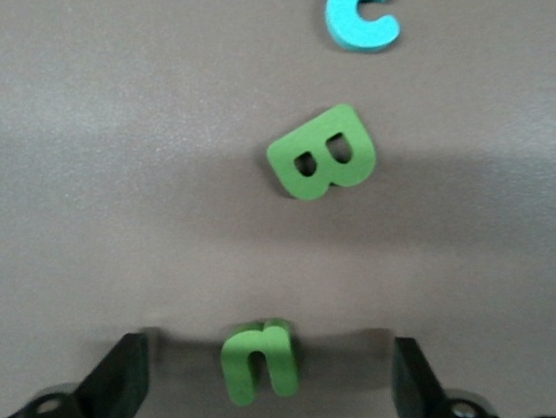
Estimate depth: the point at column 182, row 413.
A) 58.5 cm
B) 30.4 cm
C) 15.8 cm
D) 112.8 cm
C) 15.8 cm
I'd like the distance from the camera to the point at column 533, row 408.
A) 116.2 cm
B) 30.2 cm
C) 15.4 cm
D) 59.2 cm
C) 15.4 cm
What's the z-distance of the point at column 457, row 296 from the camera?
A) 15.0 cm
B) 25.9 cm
A) 15.0 cm
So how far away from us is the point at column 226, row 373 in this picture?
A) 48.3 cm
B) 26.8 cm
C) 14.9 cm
C) 14.9 cm
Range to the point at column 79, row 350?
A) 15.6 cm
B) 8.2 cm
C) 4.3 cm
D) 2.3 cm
A) 15.6 cm
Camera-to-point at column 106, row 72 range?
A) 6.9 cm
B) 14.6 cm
B) 14.6 cm
